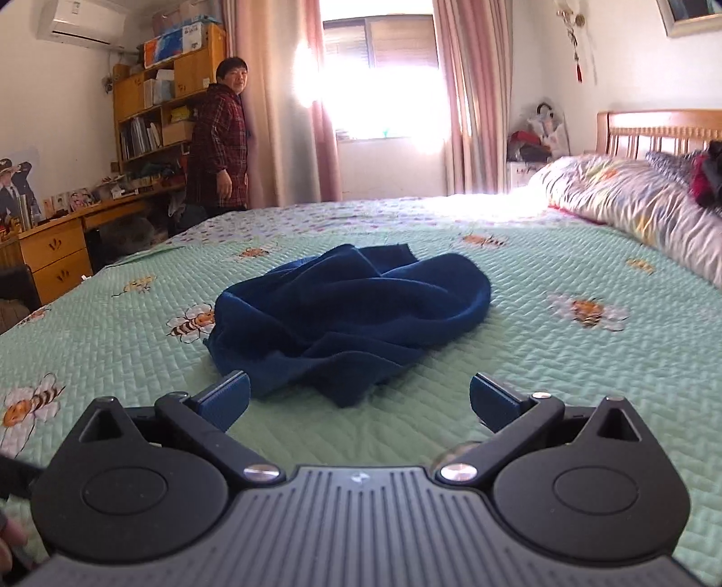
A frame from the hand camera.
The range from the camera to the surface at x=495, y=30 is 1.781 metres.
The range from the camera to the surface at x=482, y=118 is 2.063 metres.
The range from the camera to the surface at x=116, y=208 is 1.510 metres.
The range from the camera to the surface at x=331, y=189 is 2.331 metres.
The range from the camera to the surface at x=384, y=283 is 0.355 metres.
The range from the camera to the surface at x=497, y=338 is 0.361 metres.
